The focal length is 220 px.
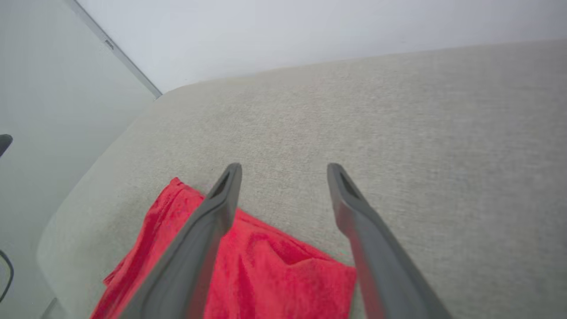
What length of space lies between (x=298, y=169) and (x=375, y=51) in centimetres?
39.7

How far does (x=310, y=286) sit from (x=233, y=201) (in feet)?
0.314

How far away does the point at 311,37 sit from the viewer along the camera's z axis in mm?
516

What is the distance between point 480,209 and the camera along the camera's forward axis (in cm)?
15.3

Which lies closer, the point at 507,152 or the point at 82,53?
the point at 507,152

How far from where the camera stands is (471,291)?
128mm

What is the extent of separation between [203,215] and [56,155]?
0.985 m

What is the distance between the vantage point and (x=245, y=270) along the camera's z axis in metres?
0.164

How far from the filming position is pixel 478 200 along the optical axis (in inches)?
6.18

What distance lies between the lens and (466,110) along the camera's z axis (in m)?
0.211

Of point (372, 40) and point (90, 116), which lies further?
point (90, 116)

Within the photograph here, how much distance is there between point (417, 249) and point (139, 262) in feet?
0.777

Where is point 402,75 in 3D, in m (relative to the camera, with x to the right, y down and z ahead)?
(0.157, -0.108, 0.282)

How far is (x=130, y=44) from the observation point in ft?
2.644

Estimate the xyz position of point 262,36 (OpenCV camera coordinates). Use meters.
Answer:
(-0.055, -0.317, 0.565)

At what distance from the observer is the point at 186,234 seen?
6.9 centimetres

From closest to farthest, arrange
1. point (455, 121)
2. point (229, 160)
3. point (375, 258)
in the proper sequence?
point (375, 258) < point (455, 121) < point (229, 160)

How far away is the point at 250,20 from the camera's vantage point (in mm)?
543

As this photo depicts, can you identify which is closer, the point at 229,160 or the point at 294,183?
the point at 294,183

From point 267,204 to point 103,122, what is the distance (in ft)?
3.085

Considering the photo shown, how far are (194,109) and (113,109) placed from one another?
664 millimetres

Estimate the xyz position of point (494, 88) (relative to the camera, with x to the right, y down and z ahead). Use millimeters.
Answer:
(220, -72, 217)

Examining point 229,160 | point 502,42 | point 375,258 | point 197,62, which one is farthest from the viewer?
point 197,62
